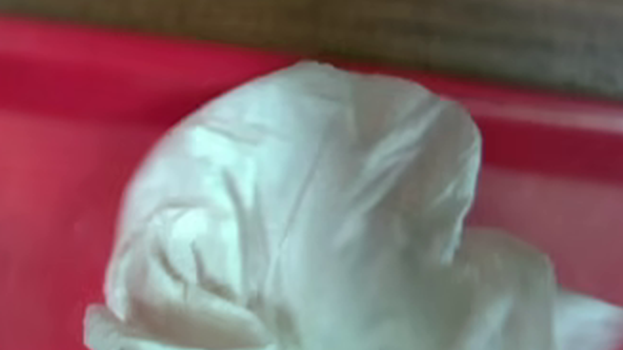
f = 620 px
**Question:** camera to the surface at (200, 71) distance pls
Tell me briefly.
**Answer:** It's about 10 cm away.

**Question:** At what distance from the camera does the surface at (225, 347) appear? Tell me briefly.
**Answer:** Roughly 10 cm from the viewpoint.

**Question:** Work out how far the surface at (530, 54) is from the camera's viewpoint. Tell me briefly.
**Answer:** I'd say 12 cm.

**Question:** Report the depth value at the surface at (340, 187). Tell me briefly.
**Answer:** Depth: 11 cm.

